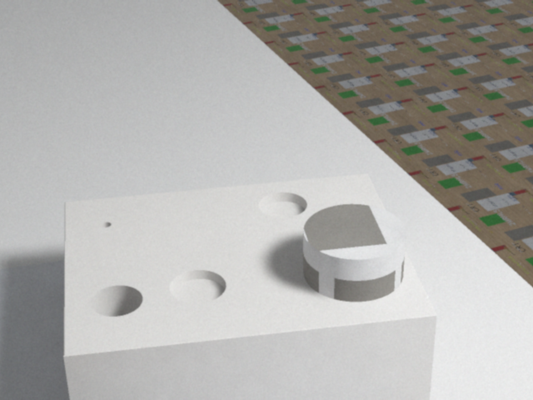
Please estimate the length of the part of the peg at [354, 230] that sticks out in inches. 1.1 in
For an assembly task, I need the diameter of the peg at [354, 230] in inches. 2.1 in
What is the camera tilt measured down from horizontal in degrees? 31 degrees
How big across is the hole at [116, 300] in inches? 1.1 in
